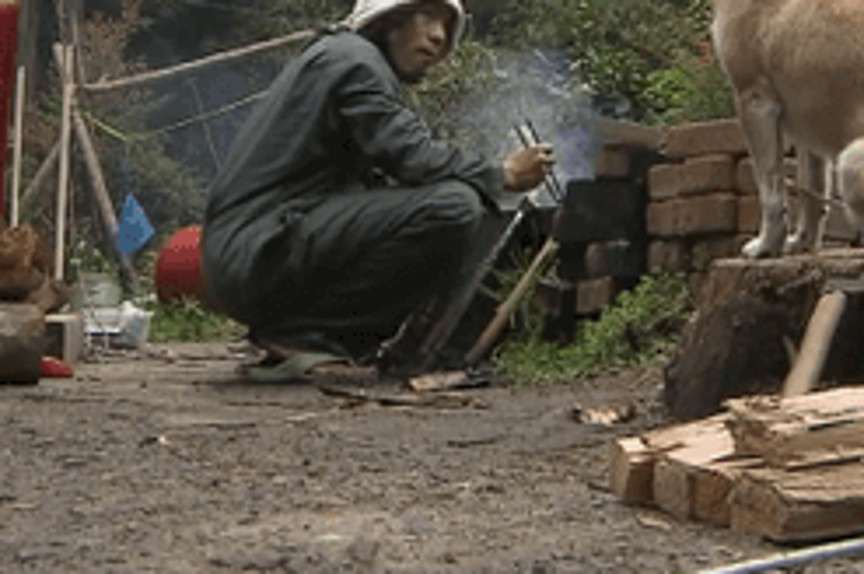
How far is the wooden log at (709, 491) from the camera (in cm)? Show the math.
Opposite edges: (664, 467), (754, 466)
Real size: about 11.5 cm
Apparent size = sqrt((754 - 664)^2 + (467 - 466)^2) = 90 px
Focal length: about 1680 px
Depth = focal length * real size / apparent size = 1680 * 11.5 / 90 = 214.7 cm
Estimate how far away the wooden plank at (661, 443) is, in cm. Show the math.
Opposite edges: (606, 479), (734, 448)
Real size: about 18.3 cm
Apparent size = sqrt((734 - 606)^2 + (479 - 448)^2) = 132 px
Depth = focal length * real size / apparent size = 1680 * 18.3 / 132 = 232.9 cm
